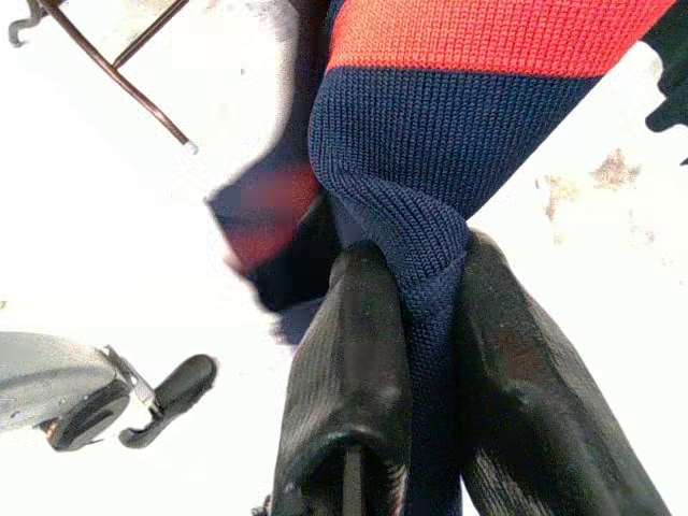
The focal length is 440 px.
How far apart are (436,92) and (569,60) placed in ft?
0.068

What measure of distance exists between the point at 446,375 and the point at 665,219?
1013 millimetres

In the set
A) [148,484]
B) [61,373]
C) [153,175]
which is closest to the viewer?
[61,373]

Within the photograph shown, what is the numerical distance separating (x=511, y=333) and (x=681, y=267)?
0.997 meters

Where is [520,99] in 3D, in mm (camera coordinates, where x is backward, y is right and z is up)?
(-71, 29, 25)

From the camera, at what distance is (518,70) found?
6.9 cm

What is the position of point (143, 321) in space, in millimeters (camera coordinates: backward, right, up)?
(-789, -368, -125)

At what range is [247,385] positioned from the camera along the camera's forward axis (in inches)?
29.58

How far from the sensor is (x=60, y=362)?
347 millimetres

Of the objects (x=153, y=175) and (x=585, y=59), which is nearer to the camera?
(x=585, y=59)

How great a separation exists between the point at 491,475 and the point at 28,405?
1.261ft

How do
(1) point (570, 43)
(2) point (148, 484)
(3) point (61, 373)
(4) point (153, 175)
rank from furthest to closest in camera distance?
(4) point (153, 175) → (2) point (148, 484) → (3) point (61, 373) → (1) point (570, 43)

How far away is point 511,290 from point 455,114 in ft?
0.103

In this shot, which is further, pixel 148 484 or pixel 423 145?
pixel 148 484

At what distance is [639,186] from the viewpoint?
87.9cm

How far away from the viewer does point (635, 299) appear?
815 mm

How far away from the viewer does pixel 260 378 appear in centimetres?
75.1

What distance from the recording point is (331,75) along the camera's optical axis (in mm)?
81

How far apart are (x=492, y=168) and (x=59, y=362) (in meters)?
0.384

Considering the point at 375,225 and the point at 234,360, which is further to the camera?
the point at 234,360

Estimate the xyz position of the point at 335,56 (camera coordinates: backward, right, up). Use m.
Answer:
(-0.082, -0.002, 0.037)

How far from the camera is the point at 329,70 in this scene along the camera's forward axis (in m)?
0.082

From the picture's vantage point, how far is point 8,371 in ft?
1.014
